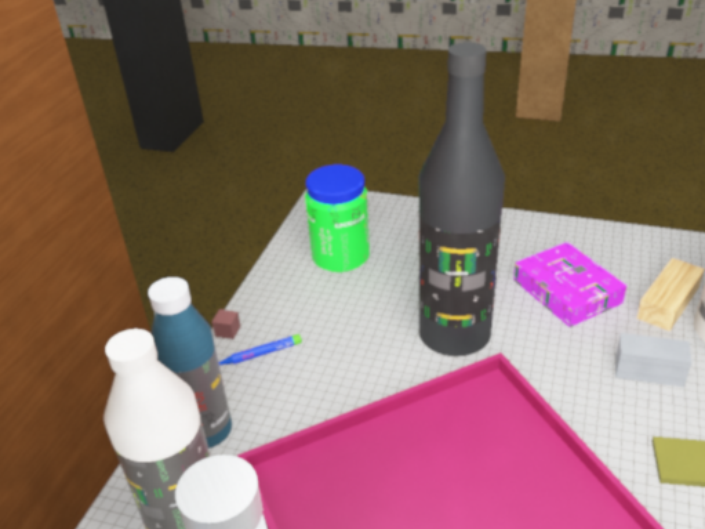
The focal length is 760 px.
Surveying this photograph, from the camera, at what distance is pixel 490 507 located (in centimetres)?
60.9

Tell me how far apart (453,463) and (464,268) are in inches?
6.85

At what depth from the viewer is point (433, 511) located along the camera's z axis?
1.998 feet

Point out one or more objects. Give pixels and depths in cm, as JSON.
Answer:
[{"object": "bottle", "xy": [191, 355], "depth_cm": 61.2}, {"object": "box", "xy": [569, 283], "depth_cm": 79.7}]

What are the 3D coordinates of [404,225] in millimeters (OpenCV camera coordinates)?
(66, -48, 948)

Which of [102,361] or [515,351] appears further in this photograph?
[102,361]

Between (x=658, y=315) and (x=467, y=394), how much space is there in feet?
0.737

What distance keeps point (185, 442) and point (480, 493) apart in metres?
0.251

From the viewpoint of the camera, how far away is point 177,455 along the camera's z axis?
527 mm

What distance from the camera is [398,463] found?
0.650 meters

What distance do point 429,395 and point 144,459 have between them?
0.949ft

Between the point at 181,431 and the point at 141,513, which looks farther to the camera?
the point at 141,513

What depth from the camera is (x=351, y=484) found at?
0.635 metres

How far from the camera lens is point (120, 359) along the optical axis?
19.16 inches

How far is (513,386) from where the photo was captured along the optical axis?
2.347 ft

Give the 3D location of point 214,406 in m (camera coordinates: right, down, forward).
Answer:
(-0.120, 0.124, 0.656)

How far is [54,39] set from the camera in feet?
3.343
